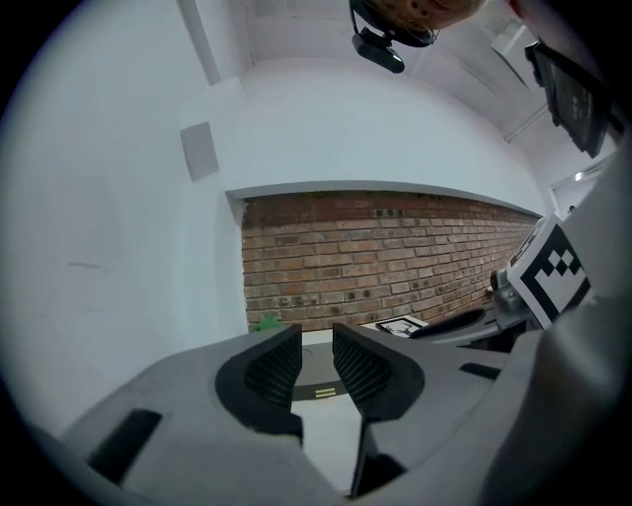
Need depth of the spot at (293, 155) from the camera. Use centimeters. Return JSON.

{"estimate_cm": 61.3}

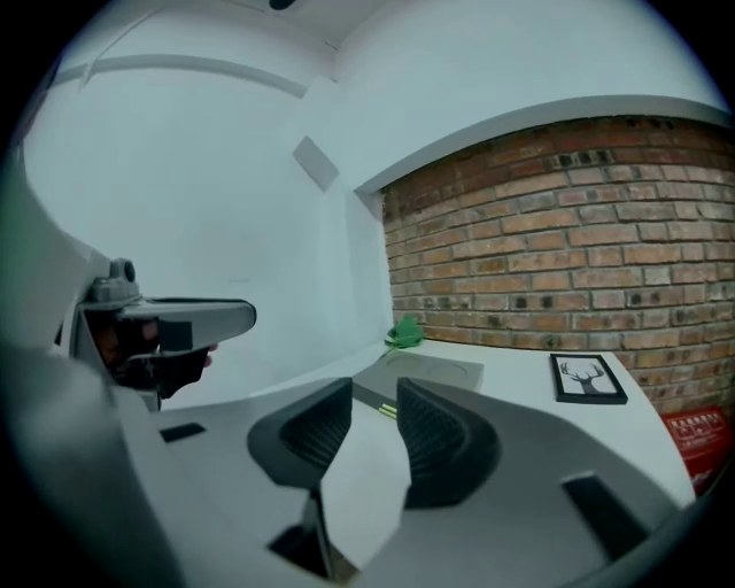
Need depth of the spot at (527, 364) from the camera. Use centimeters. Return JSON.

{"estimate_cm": 34.2}

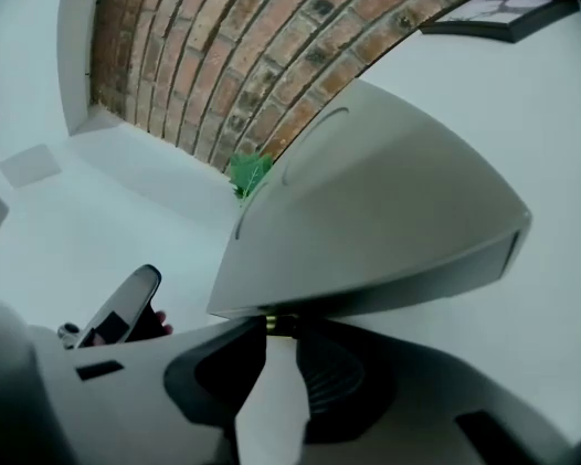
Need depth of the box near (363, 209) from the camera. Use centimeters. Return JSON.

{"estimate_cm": 7.4}

